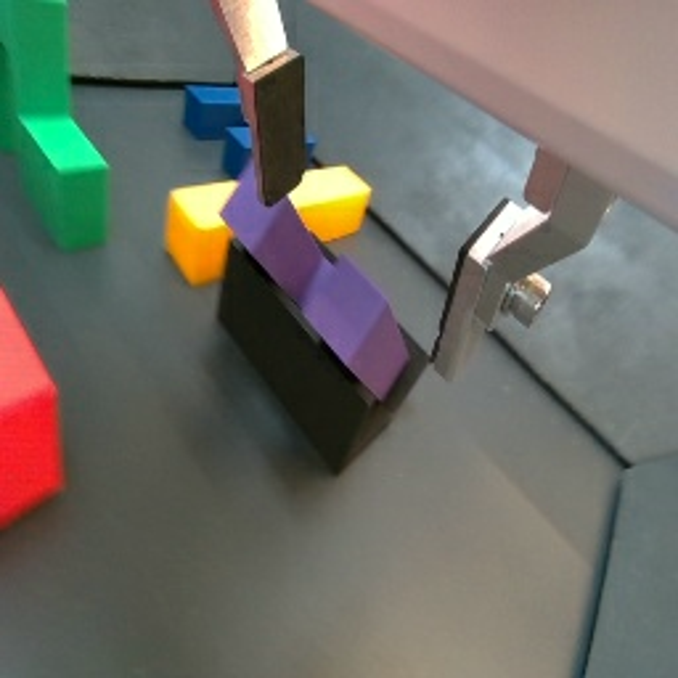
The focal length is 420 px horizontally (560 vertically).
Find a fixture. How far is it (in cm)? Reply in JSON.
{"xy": [300, 380], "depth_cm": 24.5}
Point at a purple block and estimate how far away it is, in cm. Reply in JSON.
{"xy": [332, 300], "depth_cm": 19.9}
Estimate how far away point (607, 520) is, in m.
0.309
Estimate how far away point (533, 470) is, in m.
0.312
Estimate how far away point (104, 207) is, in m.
0.278
